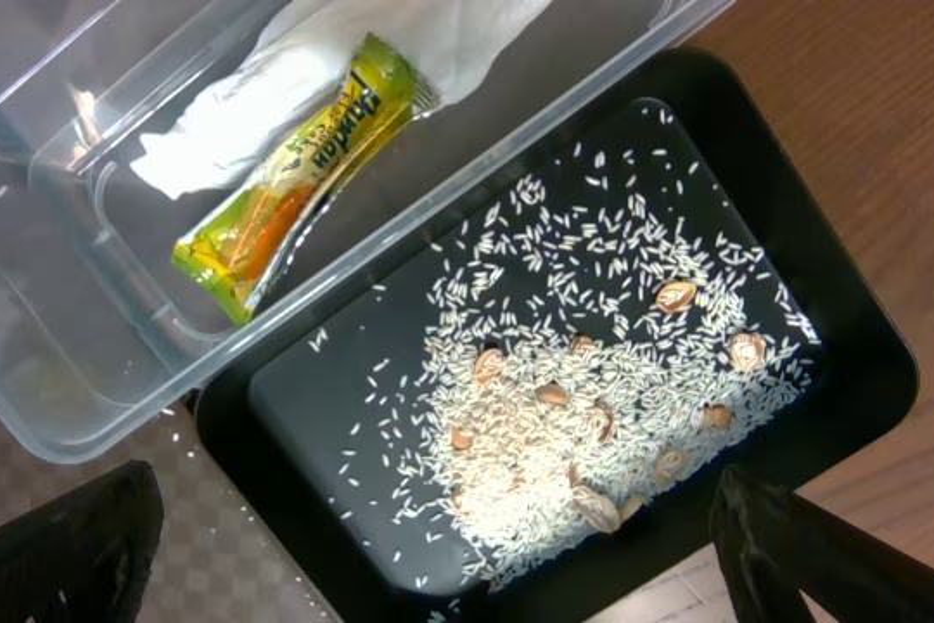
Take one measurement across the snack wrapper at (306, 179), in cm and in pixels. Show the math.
Actual size ≈ 13.3 cm
Opposite edges: (206, 288), (411, 67)
Size in the image = √((411 − 206)² + (288 − 67)²) = 301 px
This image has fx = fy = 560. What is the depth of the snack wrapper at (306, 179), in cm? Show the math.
Distance = focal length × actual size / size in the image = 560 × 13.3 / 301 = 24.7 cm
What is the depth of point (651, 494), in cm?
28.0
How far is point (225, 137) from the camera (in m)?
0.243
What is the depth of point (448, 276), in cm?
27.2
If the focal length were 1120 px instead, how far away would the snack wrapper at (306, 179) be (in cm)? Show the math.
Distance = focal length × actual size / size in the image = 1120 × 13.3 / 301 = 49.5 cm
